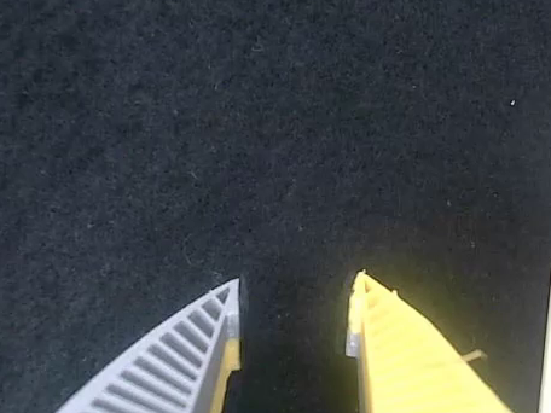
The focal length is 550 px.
What's the z-distance of pixel (322, 315) from the camera (centimeters)? Tell me briefly. Answer: Depth: 15.2 centimeters.
Give the depth of pixel (520, 141) relative to the camera. (Unit: centimeters) Tell me briefly. Answer: About 16.8 centimeters.
please estimate depth for pixel (522, 314)
(Unit: centimeters) Answer in a sentence. Answer: The depth is 15.9 centimeters.
quick q: pixel (143, 330) under 20 centimeters from the cam? Answer yes or no. Answer: Yes
Looking at this photo, what's the depth of pixel (277, 309) (centimeters)? Answer in a sentence. Answer: It's roughly 15.1 centimeters from the lens.
What is the direct line distance between pixel (322, 315) and pixel (520, 141) (centimeters)? Tell me briefly. Answer: 8.2 centimeters
